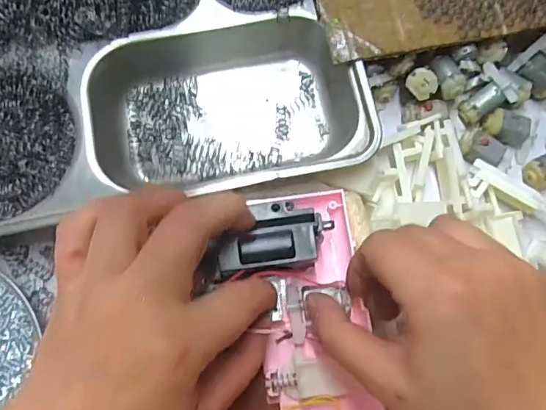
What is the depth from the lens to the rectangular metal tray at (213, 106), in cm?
30.1
